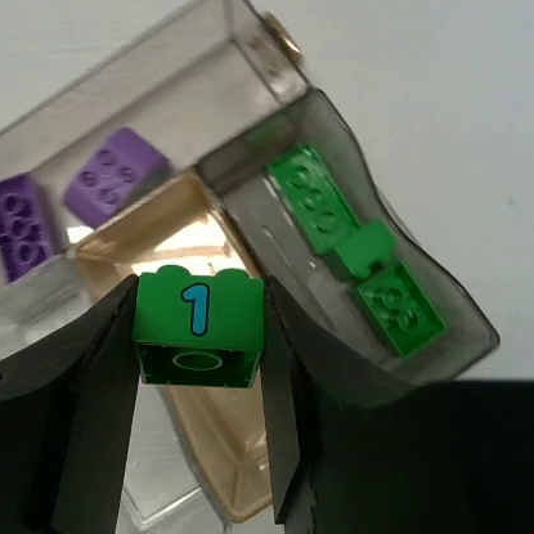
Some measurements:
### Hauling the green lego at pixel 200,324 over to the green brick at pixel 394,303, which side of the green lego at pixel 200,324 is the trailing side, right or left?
Left

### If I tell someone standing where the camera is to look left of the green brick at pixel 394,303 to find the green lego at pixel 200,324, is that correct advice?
Yes

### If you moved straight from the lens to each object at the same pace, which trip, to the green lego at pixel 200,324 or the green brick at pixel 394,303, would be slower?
The green brick

